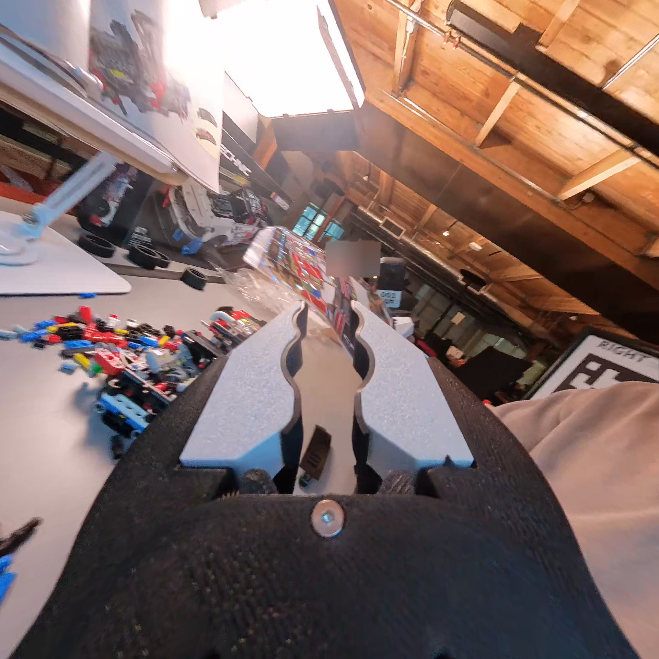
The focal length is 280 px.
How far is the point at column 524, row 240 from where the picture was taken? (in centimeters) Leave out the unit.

383.2

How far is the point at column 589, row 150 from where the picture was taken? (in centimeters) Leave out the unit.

295.6

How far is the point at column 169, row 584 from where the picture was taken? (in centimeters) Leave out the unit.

4.2

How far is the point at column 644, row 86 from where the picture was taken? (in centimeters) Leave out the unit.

220.1

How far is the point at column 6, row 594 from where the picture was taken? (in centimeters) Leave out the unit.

10.9

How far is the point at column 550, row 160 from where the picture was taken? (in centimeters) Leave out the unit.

336.8

